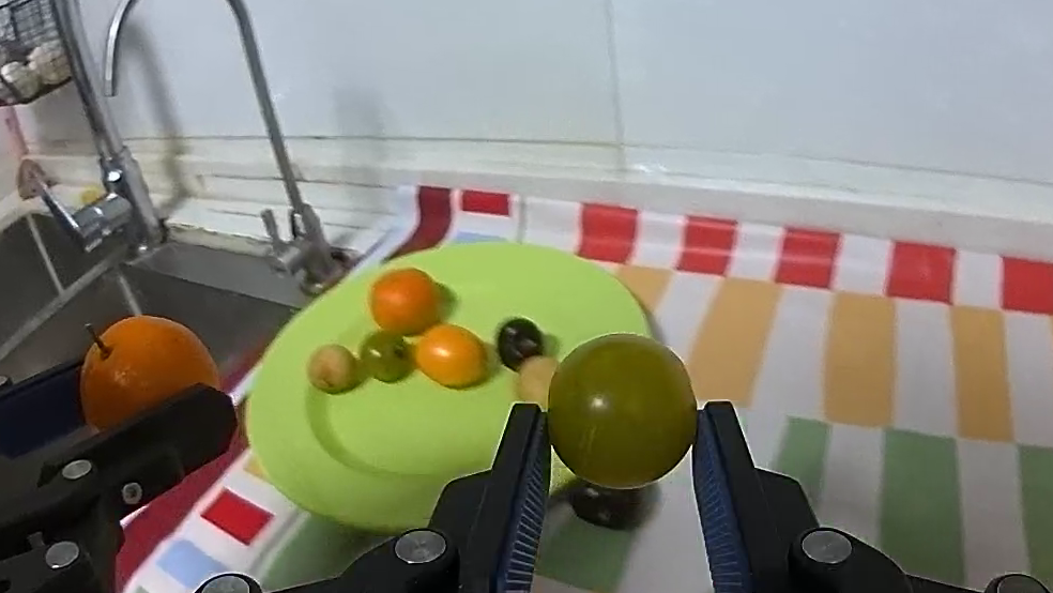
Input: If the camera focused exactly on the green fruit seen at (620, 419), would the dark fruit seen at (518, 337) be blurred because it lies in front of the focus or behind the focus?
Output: behind the focus
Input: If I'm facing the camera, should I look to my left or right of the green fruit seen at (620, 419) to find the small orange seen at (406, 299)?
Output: right
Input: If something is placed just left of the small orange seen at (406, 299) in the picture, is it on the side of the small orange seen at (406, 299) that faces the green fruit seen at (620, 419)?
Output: no
